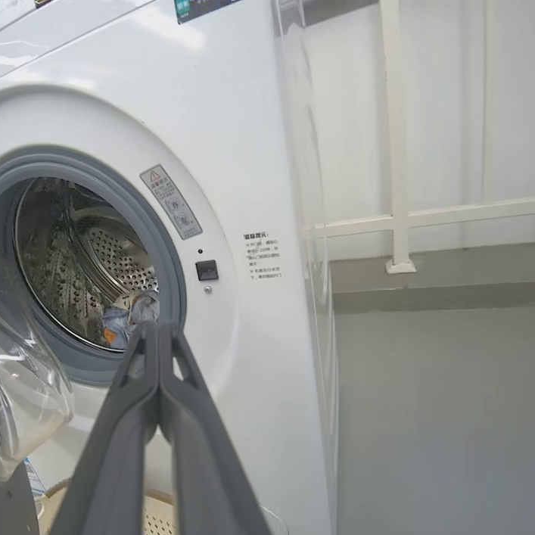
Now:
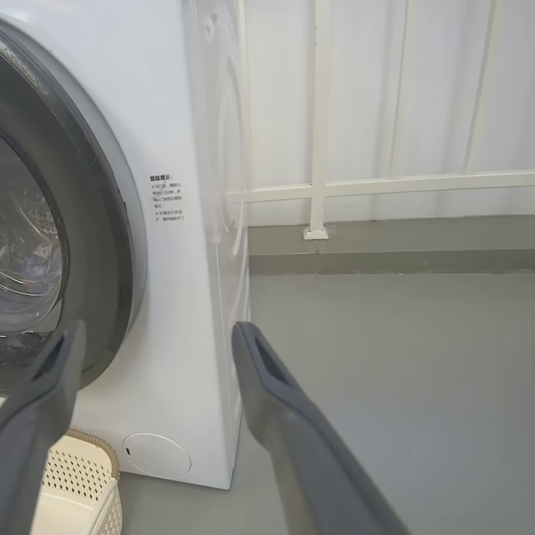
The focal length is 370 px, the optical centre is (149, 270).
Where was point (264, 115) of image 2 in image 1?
[333, 148]
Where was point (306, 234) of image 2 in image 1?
[390, 268]
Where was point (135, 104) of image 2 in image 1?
[228, 166]
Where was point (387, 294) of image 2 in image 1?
[492, 332]
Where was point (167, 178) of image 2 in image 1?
[263, 236]
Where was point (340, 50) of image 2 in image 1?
[412, 76]
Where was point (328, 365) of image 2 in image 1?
[433, 416]
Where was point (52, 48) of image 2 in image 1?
[144, 120]
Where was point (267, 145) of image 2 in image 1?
[338, 178]
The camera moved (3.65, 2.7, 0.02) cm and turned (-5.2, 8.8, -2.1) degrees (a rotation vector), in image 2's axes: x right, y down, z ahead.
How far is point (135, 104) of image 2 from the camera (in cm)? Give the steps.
Match in image 1: (228, 166)
Lens distortion: small
Corrected for the turn = (228, 166) rotated by (5.2, -8.8, 2.1) degrees = (176, 133)
Shift in x = 176 - 135 = 41 px
Pixels from centre = 176 - 149 = 27 px
Depth = (focal length * move right - pixels from centre * move ahead) / shift = (370 * 3.65 - 27 * 0.02) / 41 = (1350.5 - 0.54) / 41 = 1349.96 / 41 = 32.9 cm
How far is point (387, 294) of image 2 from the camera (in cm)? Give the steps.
Match in image 1: (492, 332)
Lens distortion: too large to triangulate
Estimated depth ≈ 99.3 cm
